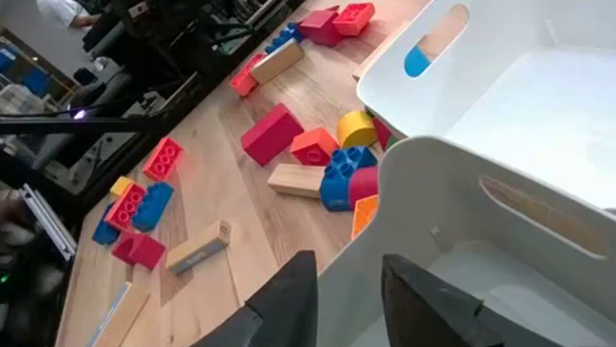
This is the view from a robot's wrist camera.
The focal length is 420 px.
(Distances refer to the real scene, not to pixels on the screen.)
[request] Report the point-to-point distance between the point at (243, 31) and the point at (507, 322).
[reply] About 0.712 meters.
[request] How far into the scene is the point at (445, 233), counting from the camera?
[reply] About 0.232 meters.
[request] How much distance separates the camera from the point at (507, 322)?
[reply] About 0.067 meters.
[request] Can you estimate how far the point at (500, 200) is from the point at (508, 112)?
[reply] About 0.113 meters.
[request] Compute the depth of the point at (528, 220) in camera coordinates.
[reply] About 0.172 meters.
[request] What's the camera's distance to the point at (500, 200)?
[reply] About 0.185 meters.
